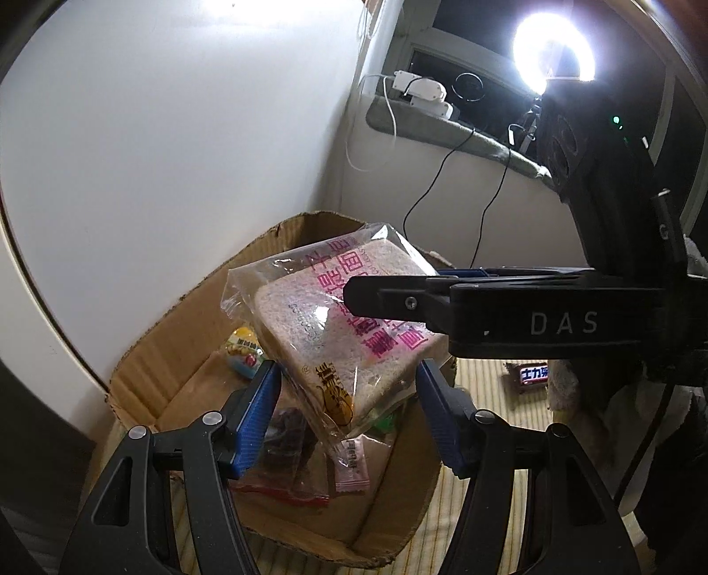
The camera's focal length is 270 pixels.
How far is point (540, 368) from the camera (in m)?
0.242
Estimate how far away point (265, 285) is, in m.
0.122
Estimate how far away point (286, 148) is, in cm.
32.6
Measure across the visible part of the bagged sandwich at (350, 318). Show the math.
Actual size ≈ 9.2 cm
Endpoints: (298, 248), (408, 396)
Size in pixels = √((408 − 298)² + (396 − 248)²) = 184 px
